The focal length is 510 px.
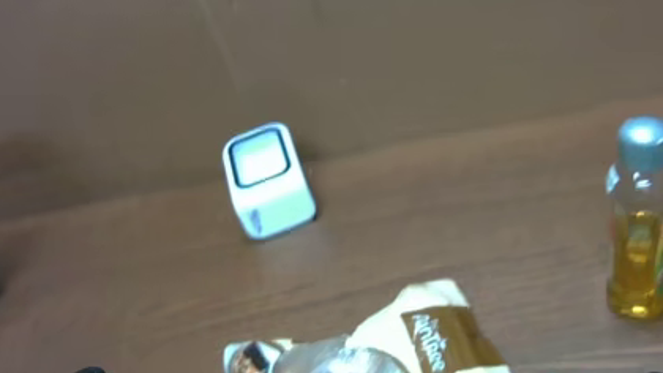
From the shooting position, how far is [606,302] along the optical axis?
1.327 ft

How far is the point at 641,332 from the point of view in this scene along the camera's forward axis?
1.222ft

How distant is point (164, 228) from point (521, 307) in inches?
20.32

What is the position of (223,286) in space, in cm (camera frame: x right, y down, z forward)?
(-12.2, 11.6, 60.0)

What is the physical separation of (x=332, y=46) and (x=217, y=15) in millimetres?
149

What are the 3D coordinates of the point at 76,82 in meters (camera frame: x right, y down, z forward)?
(-0.359, -0.146, 0.776)

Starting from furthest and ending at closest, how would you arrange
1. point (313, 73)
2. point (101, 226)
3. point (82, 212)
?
1. point (82, 212)
2. point (101, 226)
3. point (313, 73)

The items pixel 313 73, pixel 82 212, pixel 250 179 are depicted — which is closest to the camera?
pixel 250 179

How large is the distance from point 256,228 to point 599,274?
388 mm

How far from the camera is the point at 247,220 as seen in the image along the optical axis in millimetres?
630

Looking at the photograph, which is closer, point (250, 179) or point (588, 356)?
point (588, 356)

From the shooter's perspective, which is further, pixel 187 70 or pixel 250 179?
pixel 187 70

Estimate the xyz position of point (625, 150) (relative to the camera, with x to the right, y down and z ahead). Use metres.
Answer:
(0.195, -0.024, 0.319)

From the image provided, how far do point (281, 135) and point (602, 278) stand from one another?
413mm

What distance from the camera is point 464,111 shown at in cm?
67.8

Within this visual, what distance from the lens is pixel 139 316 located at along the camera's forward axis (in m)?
0.61

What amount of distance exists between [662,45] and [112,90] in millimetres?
730

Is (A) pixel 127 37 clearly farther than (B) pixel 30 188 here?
No

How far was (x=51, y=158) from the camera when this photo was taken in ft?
2.87

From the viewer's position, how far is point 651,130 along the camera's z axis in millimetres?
309

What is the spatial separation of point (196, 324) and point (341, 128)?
1.078ft

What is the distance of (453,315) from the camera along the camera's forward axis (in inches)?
16.30

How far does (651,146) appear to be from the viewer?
30.6 cm
